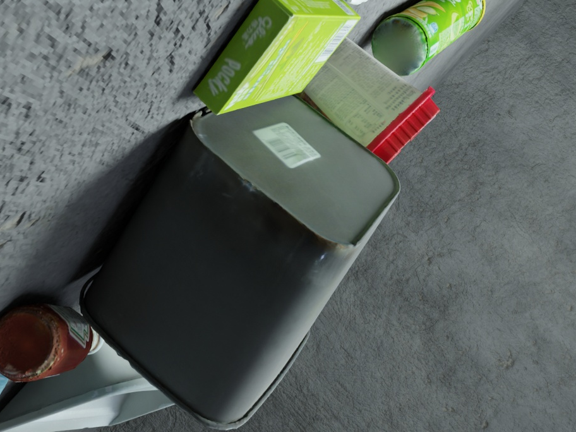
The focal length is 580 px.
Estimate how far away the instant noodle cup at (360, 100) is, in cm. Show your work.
Edge pixels: (326, 61), (421, 130)
Actual size ≈ 11.8 cm
Apparent size = sqrt((421 - 326)^2 + (130 - 61)^2) = 117 px
Depth = focal length * actual size / apparent size = 580 * 11.8 / 117 = 58.5 cm
